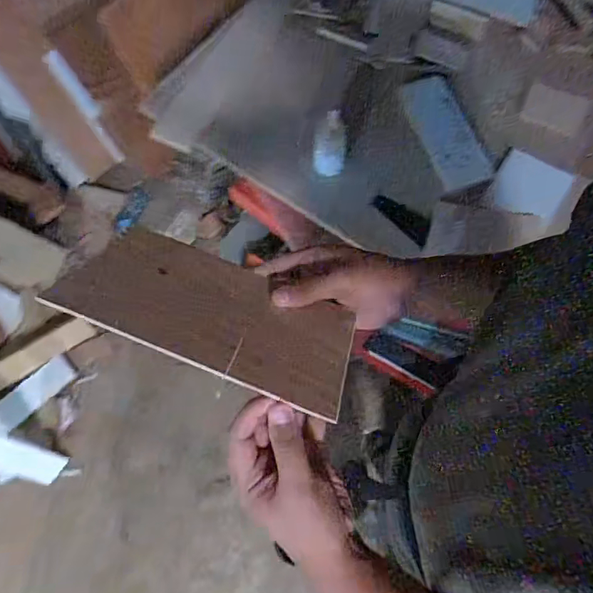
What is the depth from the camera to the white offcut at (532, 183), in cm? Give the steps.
Edges: (497, 173), (560, 203)
Real size across the line of sight ≈ 14.5 cm
Size in pixels = √((560 - 497)² + (203 - 173)²) = 70 px
Focal length ≈ 470 px
Distance = focal length × real size / size in pixels = 470 × 14.5 / 70 = 97.4 cm
